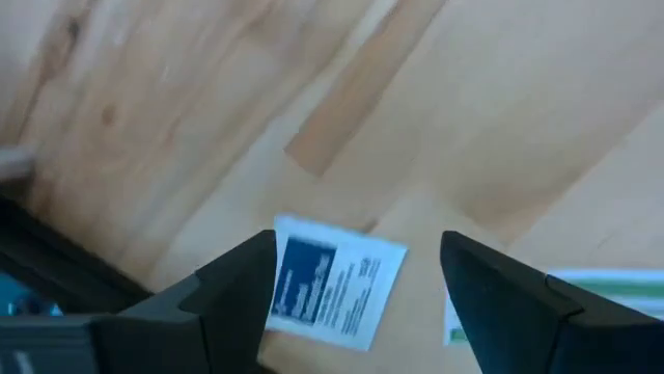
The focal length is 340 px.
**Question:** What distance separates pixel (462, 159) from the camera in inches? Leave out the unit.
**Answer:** 4.6

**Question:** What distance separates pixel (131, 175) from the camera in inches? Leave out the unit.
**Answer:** 4.9

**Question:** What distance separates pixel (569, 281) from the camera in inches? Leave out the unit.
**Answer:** 5.1

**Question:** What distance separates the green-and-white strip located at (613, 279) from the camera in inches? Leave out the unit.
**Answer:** 5.1

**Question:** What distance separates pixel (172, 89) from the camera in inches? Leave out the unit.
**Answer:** 4.5

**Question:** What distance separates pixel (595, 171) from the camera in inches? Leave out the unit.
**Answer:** 4.6

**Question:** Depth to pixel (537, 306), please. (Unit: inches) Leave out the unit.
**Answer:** 2.5

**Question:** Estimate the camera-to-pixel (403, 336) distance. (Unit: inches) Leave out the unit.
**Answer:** 5.5

